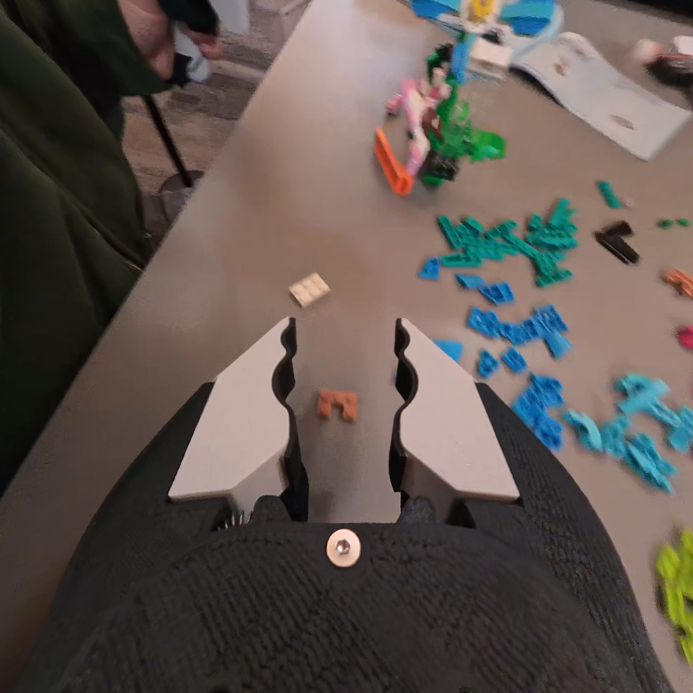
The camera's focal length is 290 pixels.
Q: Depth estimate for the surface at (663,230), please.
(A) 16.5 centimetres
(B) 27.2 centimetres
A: (B)
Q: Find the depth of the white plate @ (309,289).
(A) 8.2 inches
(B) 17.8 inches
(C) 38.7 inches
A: (A)
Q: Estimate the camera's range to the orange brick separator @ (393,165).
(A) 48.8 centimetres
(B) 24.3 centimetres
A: (B)
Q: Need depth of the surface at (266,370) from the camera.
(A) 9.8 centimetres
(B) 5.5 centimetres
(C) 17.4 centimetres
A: (A)
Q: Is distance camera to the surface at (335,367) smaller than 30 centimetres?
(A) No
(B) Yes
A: (B)
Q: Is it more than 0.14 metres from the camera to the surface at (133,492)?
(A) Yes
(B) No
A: (B)
